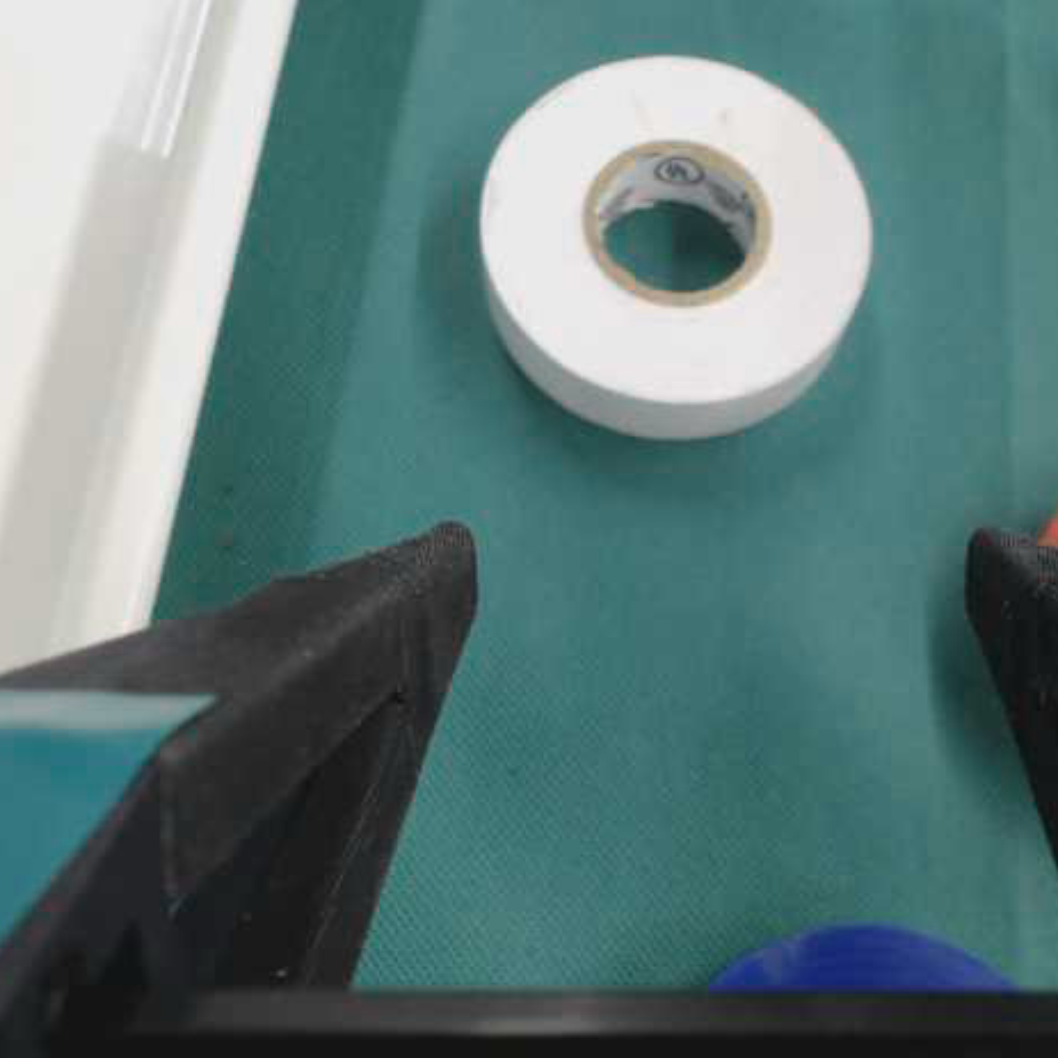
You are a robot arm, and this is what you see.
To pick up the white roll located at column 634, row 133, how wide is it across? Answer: 73 mm
